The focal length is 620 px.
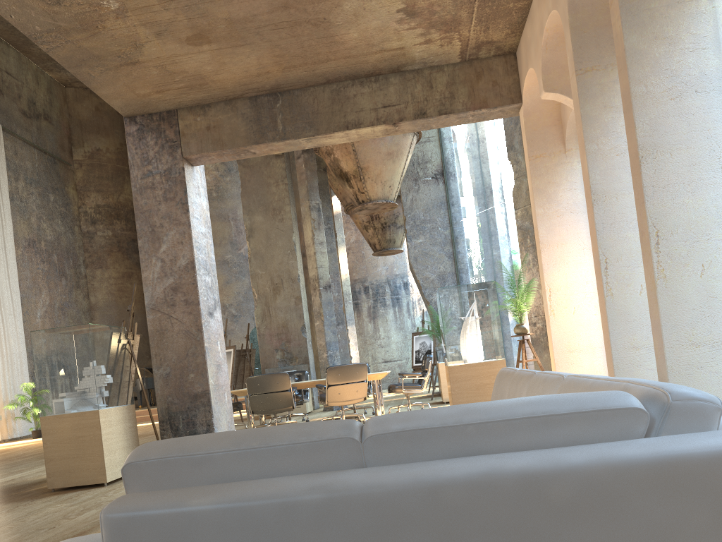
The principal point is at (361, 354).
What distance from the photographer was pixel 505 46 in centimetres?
624

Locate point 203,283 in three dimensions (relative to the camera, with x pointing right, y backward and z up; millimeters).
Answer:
(-1755, -6900, 796)

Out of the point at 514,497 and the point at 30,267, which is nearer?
the point at 514,497

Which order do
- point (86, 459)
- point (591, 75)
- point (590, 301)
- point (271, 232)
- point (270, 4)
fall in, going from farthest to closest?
1. point (271, 232)
2. point (590, 301)
3. point (86, 459)
4. point (270, 4)
5. point (591, 75)

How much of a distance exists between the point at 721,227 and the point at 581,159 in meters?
1.41

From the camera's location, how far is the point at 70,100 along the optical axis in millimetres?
21296

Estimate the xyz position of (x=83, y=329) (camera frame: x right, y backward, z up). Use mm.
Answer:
(-15123, -33775, 1358)

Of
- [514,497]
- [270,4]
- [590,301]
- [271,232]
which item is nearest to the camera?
[514,497]

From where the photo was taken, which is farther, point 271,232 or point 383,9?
point 271,232

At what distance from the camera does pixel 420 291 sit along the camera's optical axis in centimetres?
1365

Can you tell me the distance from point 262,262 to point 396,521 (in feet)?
42.7

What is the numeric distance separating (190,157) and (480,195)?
42140 millimetres

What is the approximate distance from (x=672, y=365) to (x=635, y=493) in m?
2.73

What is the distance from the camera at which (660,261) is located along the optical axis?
11.6 feet

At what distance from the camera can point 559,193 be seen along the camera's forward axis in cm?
641

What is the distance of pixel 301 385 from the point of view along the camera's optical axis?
30.5 ft

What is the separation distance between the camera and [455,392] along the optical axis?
6.44 metres

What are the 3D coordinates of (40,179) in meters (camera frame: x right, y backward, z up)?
(-9.89, -19.12, 5.40)

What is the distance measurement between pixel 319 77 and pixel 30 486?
5.22 metres

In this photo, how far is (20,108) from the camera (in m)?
18.5

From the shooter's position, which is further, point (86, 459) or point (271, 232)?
point (271, 232)

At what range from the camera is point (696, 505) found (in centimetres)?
109

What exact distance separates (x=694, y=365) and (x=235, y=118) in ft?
17.2
